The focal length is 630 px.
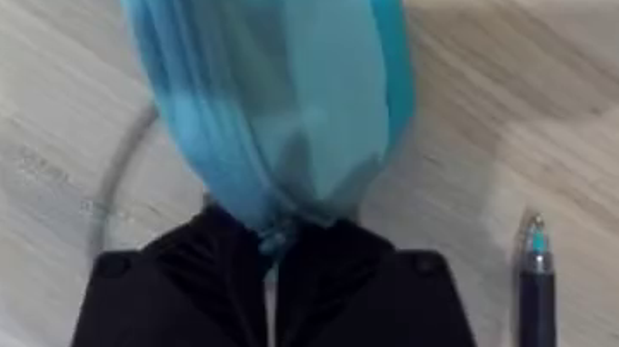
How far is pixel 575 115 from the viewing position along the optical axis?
218 millimetres

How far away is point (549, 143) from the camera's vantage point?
22.1cm

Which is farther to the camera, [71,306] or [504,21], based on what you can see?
[71,306]

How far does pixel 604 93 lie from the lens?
0.710 ft

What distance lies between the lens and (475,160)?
223 millimetres

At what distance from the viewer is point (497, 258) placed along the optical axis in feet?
0.750

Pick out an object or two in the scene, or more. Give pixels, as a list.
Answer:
- bag [258,42]

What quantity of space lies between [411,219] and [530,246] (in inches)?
1.63

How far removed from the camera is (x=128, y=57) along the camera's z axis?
0.730 ft

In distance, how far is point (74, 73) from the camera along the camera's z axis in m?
0.225

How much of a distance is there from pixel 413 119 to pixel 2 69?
0.495 ft

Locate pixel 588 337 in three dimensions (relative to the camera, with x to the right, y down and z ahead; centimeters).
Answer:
(9.9, 5.9, 23.2)

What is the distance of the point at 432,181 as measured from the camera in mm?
225

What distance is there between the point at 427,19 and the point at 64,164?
0.141m

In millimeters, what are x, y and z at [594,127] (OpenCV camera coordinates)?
(95, -15, 219)

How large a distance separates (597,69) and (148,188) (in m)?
0.161
